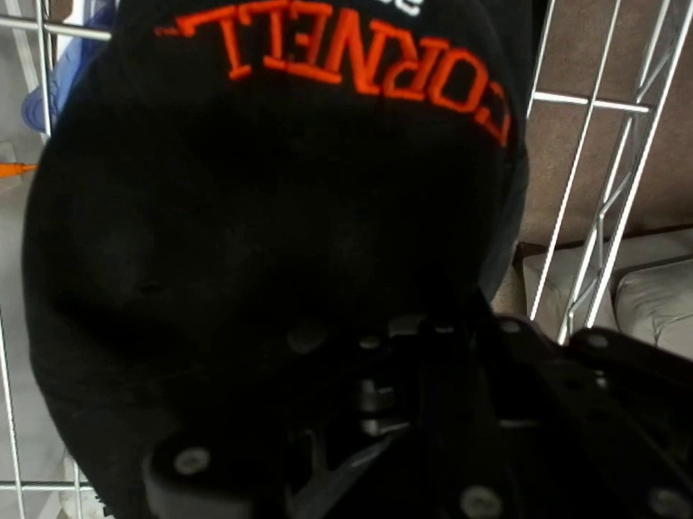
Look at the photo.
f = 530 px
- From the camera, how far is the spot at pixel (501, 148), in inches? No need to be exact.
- 7in
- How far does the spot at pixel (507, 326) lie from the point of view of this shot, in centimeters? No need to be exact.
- 13cm
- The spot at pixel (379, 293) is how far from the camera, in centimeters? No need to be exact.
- 17cm
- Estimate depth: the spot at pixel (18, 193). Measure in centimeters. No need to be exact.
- 94cm
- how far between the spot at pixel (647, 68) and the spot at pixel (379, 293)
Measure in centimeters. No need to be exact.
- 20cm
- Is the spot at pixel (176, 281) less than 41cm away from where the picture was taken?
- yes
